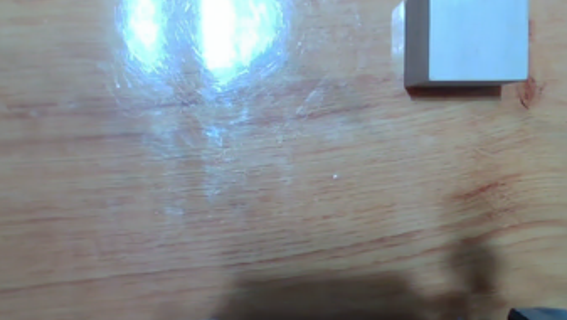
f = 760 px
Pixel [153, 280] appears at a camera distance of 42.5 centimeters.
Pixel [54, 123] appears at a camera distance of 41.9 centimeters.
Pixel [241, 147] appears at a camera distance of 42.7 centimeters.
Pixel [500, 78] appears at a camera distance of 38.6 centimeters.
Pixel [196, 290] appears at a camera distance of 42.7 centimeters.
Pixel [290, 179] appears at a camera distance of 42.9 centimeters.
